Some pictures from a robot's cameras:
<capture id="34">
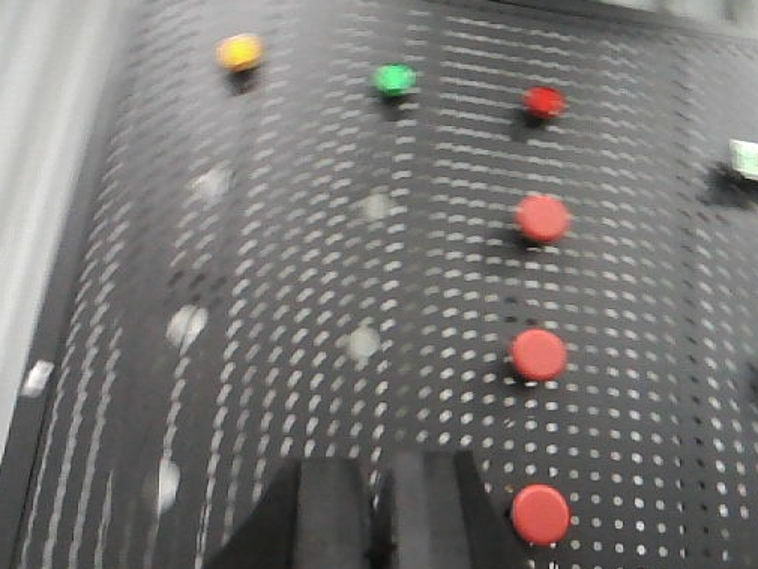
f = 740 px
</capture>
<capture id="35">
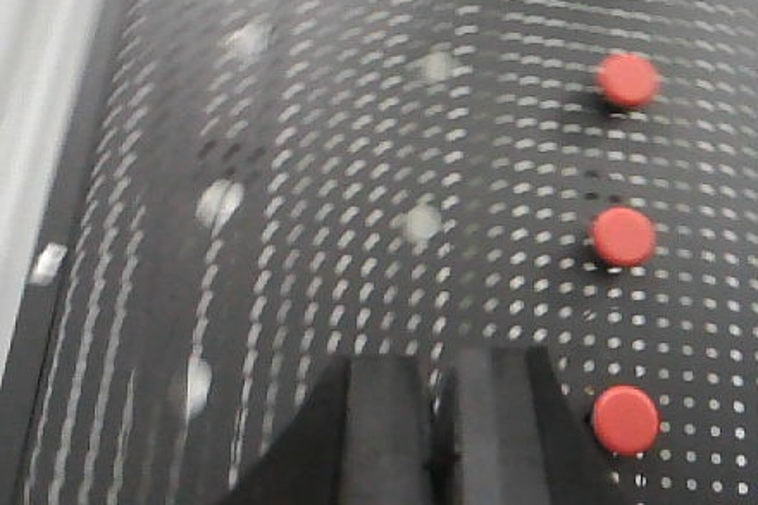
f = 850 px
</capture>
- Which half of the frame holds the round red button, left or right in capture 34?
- right
